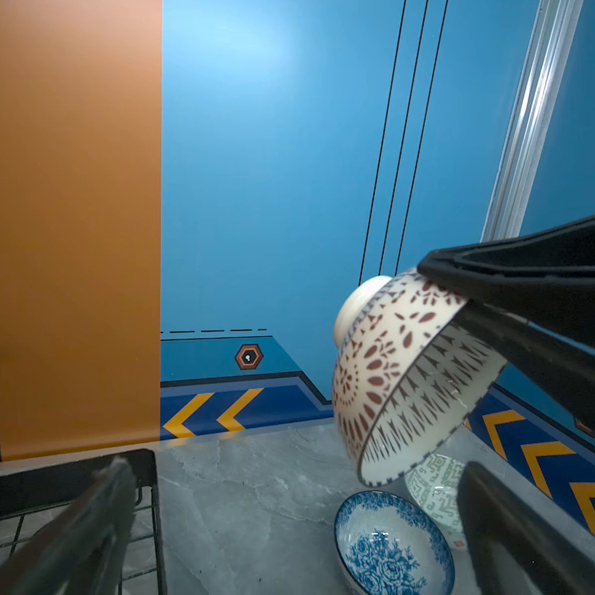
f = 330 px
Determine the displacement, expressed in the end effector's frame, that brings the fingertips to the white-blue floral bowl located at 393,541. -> Right 11.1cm; down 31.8cm; forward 15.7cm.
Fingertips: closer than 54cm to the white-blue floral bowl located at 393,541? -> Yep.
